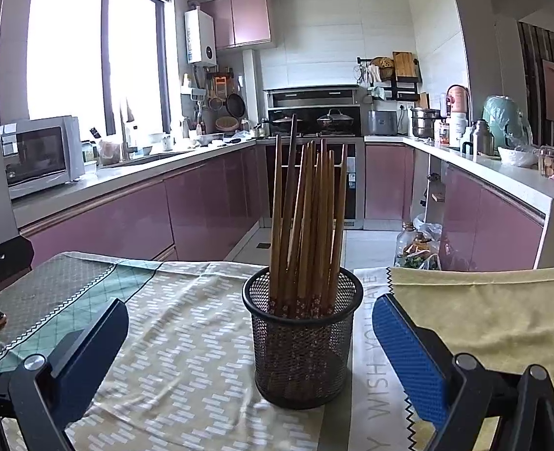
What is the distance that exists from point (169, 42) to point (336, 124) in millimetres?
1597

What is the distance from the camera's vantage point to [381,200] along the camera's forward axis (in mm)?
2396

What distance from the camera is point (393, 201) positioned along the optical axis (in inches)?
93.63

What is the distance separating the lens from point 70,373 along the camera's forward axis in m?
0.061

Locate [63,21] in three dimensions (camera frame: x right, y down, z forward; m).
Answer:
(-1.200, -1.183, 1.095)

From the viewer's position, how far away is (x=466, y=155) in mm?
1059

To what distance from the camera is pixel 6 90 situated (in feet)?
2.644

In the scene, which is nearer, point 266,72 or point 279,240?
point 279,240

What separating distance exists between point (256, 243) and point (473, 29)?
220.3 centimetres

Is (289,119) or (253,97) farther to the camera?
(253,97)

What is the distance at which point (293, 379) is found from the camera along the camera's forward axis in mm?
205

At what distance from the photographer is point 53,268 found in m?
0.439

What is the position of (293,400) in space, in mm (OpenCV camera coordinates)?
(16, 140, 212)

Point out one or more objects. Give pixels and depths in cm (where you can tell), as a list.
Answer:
- patterned tablecloth (173, 392): 22.8 cm
- yellow towel (516, 343)
- black mesh cup (301, 348)

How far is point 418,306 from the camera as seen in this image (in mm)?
326

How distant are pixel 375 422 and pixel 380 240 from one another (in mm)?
2232

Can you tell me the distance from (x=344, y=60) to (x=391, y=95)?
0.552 m

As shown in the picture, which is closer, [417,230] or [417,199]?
[417,230]
